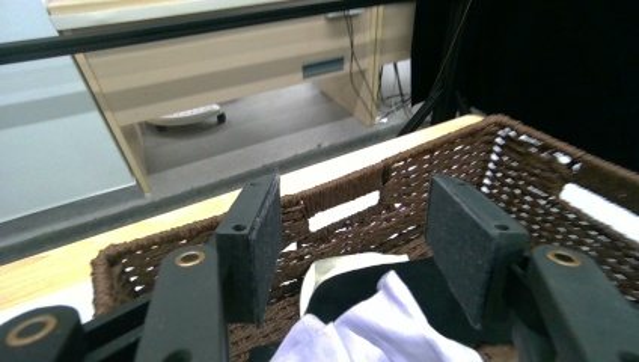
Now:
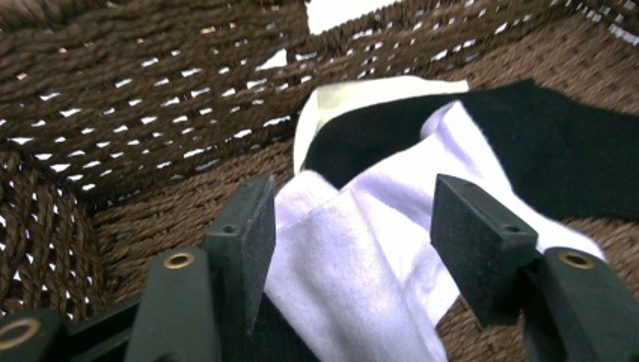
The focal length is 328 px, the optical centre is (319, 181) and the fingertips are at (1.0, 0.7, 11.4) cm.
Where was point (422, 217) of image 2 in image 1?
[381, 343]
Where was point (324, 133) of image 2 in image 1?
[319, 290]
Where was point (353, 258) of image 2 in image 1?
out of view
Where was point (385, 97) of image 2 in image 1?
[357, 266]
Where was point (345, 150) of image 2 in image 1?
[333, 301]
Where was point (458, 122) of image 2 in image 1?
[395, 282]
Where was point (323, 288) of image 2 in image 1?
out of view
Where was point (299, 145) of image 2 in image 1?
[303, 298]
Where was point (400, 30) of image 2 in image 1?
[362, 227]
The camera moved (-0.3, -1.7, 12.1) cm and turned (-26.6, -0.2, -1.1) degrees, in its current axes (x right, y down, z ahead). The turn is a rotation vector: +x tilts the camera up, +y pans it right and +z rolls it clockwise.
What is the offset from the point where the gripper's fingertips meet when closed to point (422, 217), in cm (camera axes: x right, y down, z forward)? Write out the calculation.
In image 1: (381, 343)
Lens distortion: small
With the camera's turn undone = (381, 343) rotated by (26.6, 0.2, 1.1) degrees = (374, 180)
Shift in x = 374 − 422 = -48 px
Pixels from centre = 374 − 319 = 55 px
Depth = (focal length × move right − pixels from centre × move ahead) ÷ shift = (328 × (-0.3) − 55 × 12.1) ÷ (-48) = (-98.4 − 665.5) ÷ (-48) = -763.9 ÷ (-48) = 15.9 cm
Right of the camera = (x − centre x) × depth ÷ focal length = (422 − 319) × 15.9 ÷ 328 = 5.0 cm
Down from the camera = (y − centre y) × depth ÷ focal length = (217 − 181) × 15.9 ÷ 328 = 1.7 cm
Offset = (right, down, depth) − fingertips = (5.0, 1.7, 15.9) − (1.0, 0.7, 11.4) = (4.0, 1.0, 4.5) cm
Between the fingers? no
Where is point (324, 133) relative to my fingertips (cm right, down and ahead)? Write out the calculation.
In image 1: (319, 290)
Lens distortion: small
With the camera's turn undone = (319, 290) rotated by (26.6, 0.2, 1.1) degrees = (320, 134)
Shift in x = 320 − 324 = -4 px, too small to triangulate
Depth by eye ≈ 18.3 cm
Right of the camera = (x − centre x) × depth ÷ focal length = (324 − 319) × 18.3 ÷ 328 = 0.3 cm
Down from the camera = (y − centre y) × depth ÷ focal length = (133 − 181) × 18.3 ÷ 328 = -2.7 cm
Offset = (right, down, depth) − fingertips = (0.3, -2.7, 18.3) − (1.0, 0.7, 11.4) = (-0.7, -3.4, 6.9) cm
Between the fingers? no
